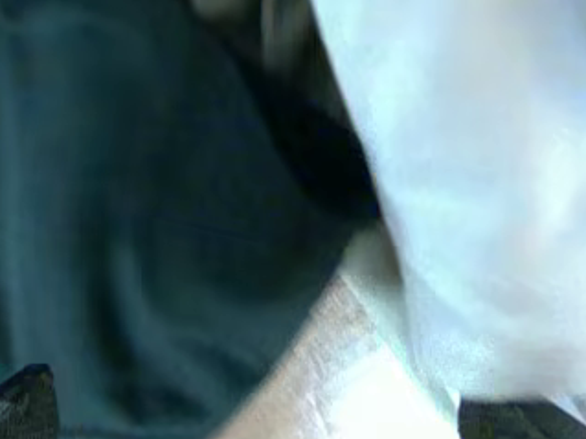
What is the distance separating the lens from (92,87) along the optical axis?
136 millimetres

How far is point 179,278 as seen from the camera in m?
0.138

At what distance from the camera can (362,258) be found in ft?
0.411

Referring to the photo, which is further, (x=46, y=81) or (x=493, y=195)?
(x=46, y=81)

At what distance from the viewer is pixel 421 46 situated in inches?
3.21

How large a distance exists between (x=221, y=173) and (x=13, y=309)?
0.242ft

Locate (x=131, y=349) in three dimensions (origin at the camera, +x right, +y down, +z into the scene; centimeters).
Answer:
(-4.0, 3.2, 14.5)

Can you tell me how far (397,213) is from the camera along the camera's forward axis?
91 millimetres

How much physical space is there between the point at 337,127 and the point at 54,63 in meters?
0.070

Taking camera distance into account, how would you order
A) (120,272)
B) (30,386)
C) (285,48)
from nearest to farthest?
(30,386) < (285,48) < (120,272)

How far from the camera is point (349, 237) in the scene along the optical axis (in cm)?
12.6

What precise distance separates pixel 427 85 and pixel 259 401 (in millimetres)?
92

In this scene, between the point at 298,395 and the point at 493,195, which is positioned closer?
the point at 493,195

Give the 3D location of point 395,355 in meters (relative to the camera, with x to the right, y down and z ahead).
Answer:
(0.022, 0.029, 0.130)

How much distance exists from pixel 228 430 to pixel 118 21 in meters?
0.102

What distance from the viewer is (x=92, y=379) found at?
0.491 ft

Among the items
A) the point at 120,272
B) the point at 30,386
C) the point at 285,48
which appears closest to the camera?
the point at 30,386

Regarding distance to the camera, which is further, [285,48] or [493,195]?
[285,48]

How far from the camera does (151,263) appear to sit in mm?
139

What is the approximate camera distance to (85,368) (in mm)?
150

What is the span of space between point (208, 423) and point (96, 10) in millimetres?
102

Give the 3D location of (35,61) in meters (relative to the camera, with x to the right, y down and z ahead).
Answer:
(-0.063, -0.039, 0.140)

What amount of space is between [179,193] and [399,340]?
0.189 ft
